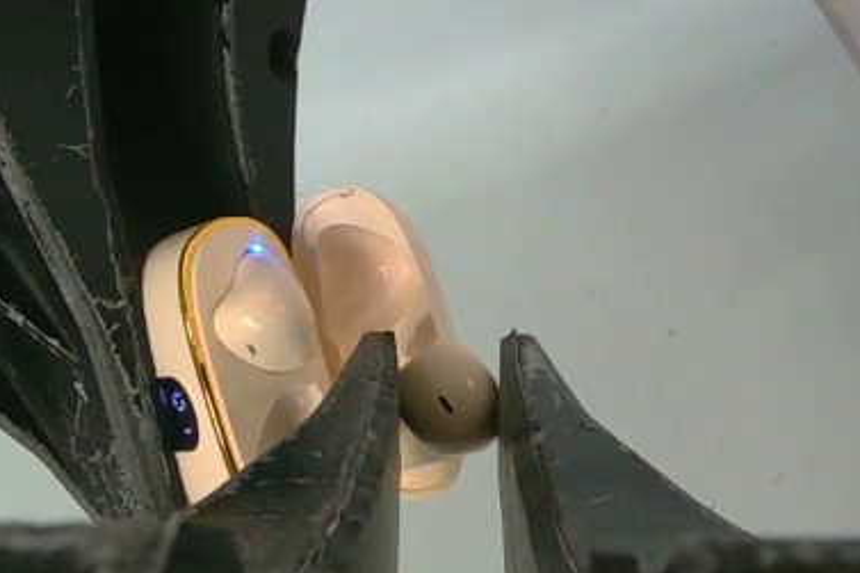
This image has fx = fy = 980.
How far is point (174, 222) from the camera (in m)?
0.180
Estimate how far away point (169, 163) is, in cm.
18.0
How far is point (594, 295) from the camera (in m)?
0.581
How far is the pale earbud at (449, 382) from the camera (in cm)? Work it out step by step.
Actual span ≈ 1.6 cm
Edge pixels: (449, 339), (449, 453)
Span in the image = 453 − 339 = 114 px
Distance = focal length × actual span ÷ span in the image = 980 × 1.6 ÷ 114 = 13.8 cm
